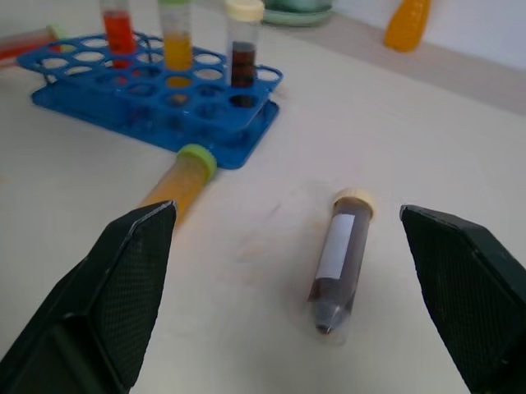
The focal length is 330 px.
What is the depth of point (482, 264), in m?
0.066
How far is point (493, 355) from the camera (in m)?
0.062
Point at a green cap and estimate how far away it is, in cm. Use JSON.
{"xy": [192, 149], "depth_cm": 28.5}
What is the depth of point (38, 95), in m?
0.361
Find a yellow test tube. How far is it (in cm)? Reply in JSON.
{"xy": [185, 180], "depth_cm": 27.0}
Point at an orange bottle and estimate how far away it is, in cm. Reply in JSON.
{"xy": [404, 33], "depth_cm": 57.2}
